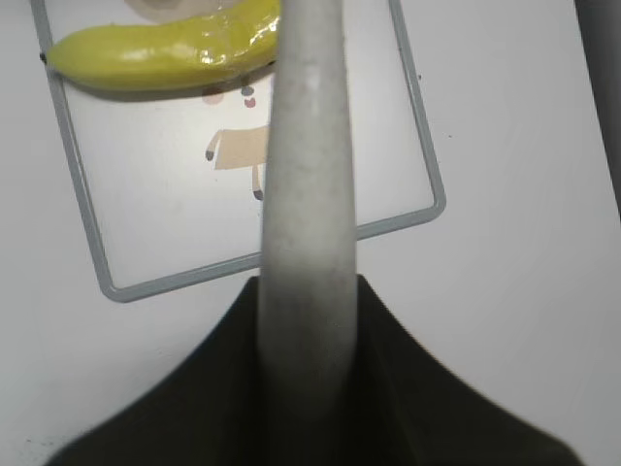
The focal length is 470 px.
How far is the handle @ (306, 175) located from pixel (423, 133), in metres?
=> 0.234 m
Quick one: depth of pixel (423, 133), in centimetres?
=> 30.5 cm
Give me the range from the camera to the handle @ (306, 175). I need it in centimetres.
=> 8.6 cm
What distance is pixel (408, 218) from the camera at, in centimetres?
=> 30.4 cm
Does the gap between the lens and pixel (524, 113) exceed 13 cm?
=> Yes
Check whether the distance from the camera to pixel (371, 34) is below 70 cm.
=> Yes
